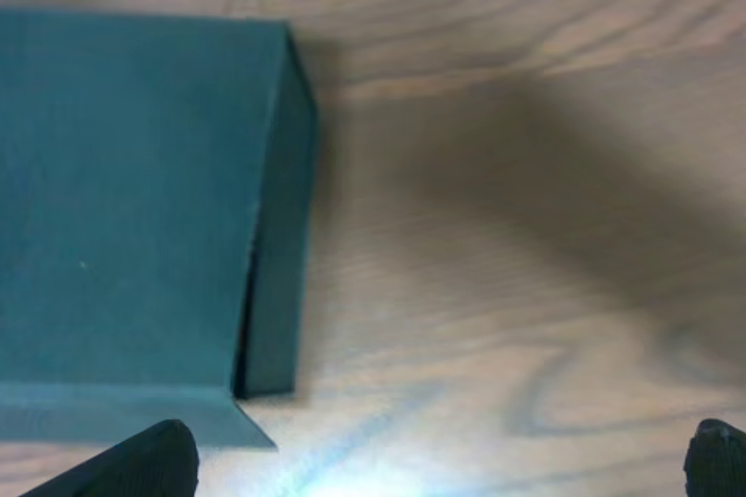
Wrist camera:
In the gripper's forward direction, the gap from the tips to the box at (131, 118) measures 0.168 m.
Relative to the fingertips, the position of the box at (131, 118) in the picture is higher.
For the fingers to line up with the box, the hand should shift 0.144 m to the left.
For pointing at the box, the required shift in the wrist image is up.
